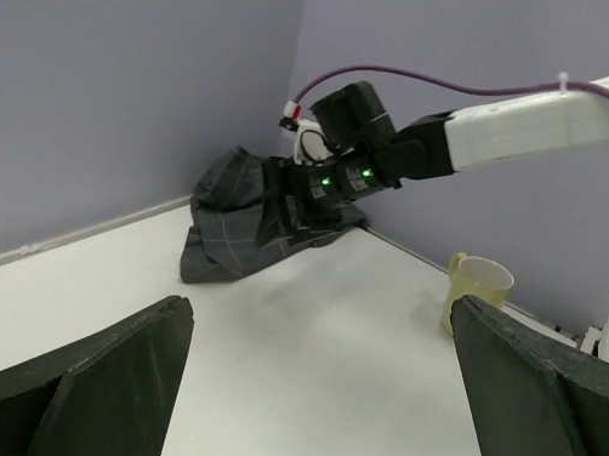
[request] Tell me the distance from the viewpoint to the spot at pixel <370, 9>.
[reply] 0.867 m
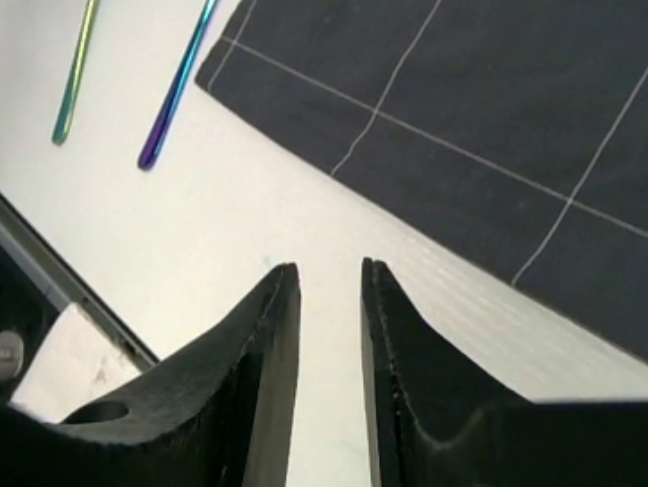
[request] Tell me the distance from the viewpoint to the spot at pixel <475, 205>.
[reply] 0.285 m
